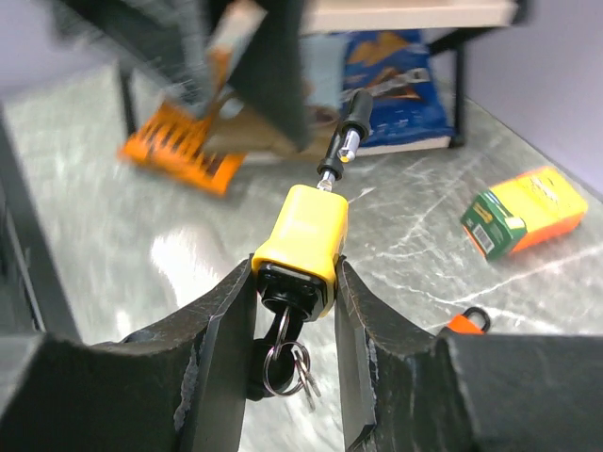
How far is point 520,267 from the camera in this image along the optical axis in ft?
1.61

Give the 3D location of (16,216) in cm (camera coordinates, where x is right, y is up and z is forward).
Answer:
(-41.7, 1.1, 52.3)

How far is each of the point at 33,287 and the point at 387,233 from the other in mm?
468

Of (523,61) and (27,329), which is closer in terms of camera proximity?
(27,329)

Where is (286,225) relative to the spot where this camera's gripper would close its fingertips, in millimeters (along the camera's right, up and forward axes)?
(-2, 18, -20)

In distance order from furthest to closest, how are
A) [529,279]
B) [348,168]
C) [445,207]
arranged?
[348,168], [445,207], [529,279]

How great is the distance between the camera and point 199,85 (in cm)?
13.8

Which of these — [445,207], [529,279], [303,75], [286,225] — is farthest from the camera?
[445,207]

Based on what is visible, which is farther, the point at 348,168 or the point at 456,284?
the point at 348,168

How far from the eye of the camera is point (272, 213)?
1.736 feet

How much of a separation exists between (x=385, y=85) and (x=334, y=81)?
0.263 feet

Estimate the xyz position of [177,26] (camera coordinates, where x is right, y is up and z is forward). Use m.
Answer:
(-0.049, 0.074, 0.138)

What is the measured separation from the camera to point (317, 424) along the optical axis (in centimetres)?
39.0

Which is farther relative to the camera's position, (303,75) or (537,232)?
(537,232)

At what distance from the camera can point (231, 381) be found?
0.10m

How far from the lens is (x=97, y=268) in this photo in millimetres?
480

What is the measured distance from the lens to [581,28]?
1.582ft

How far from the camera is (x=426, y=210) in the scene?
21.13 inches

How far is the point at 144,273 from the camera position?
1.567 ft

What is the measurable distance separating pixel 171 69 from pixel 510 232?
425mm

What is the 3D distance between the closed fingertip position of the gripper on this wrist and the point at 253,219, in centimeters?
38.1

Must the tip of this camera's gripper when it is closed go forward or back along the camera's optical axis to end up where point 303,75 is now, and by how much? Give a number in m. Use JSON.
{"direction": "forward", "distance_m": 0.070}

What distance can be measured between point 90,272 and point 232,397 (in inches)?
18.10

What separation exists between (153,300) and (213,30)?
1.138ft

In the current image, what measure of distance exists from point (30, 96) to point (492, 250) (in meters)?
0.80

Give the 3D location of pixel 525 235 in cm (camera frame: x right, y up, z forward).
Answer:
(26.4, -1.4, 44.8)

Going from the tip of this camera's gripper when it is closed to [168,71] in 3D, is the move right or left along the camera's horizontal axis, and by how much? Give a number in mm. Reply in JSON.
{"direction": "left", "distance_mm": 48}
